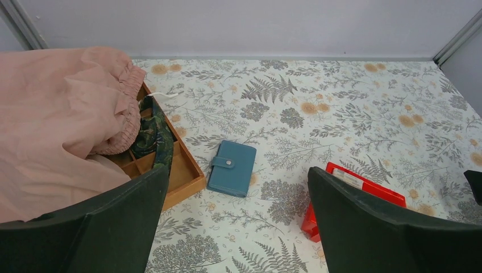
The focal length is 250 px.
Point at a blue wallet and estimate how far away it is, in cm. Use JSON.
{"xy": [233, 160], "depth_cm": 47.3}
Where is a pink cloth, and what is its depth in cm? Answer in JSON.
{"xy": [71, 118], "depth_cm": 32.1}
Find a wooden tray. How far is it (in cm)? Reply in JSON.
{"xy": [183, 170], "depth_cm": 46.1}
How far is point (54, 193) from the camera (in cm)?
28.6
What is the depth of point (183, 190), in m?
0.41
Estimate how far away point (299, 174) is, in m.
0.50
